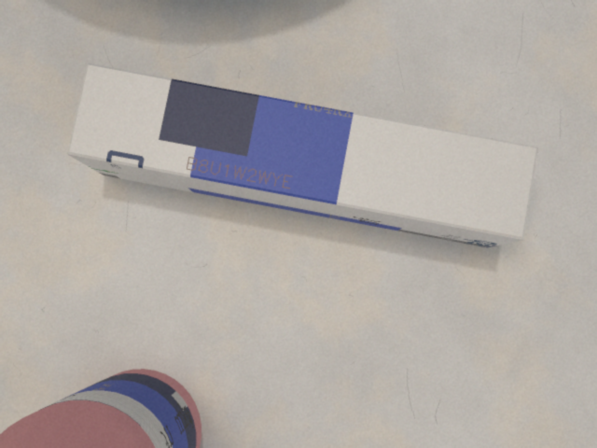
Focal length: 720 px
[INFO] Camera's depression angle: 85°
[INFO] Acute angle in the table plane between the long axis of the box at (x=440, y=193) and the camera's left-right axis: 11°
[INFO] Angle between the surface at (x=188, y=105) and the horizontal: 0°
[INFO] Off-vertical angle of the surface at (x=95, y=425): 22°
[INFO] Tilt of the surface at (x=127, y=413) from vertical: 1°
